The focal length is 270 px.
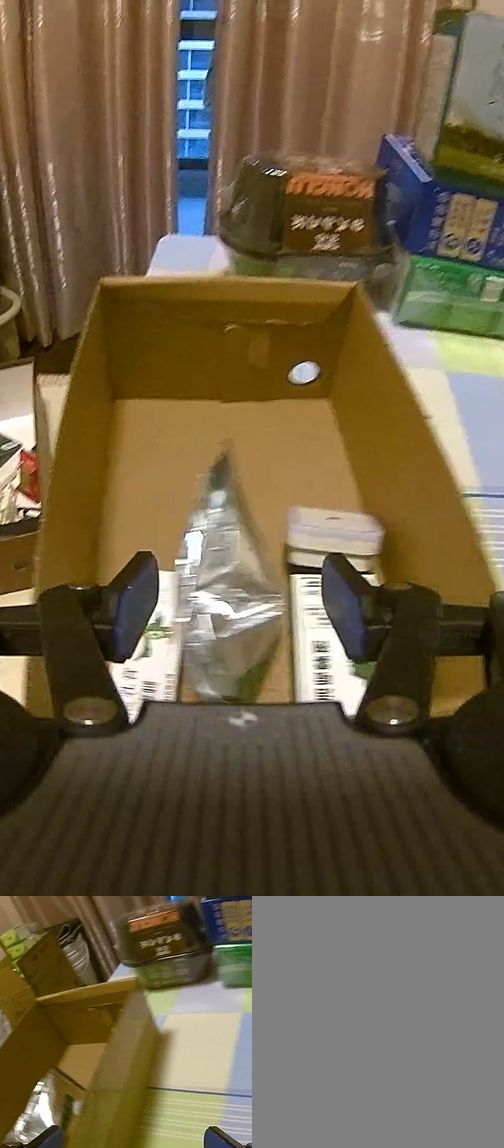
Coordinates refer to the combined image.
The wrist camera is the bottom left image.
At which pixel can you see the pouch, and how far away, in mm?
[39, 1108], 377 mm

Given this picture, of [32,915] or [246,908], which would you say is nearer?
[246,908]

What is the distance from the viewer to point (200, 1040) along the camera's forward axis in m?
0.451

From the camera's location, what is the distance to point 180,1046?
45.9 cm

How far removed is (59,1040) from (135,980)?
0.229 m

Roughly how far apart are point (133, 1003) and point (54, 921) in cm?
165.6

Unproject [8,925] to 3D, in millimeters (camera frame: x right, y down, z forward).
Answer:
(-880, -751, 1847)

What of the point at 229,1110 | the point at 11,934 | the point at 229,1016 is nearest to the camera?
the point at 229,1110

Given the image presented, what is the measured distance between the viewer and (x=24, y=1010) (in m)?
1.232

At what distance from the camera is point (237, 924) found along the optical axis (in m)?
0.442

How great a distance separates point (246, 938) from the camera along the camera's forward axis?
451 millimetres

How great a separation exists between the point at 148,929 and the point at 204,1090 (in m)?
0.321

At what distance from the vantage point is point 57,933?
152.2 cm

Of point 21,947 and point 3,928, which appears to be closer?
point 21,947

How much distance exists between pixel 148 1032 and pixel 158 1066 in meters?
0.059

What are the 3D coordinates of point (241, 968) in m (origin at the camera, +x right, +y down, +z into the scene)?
(0.217, -0.108, 0.484)

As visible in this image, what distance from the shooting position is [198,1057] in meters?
0.426

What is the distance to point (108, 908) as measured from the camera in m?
1.565
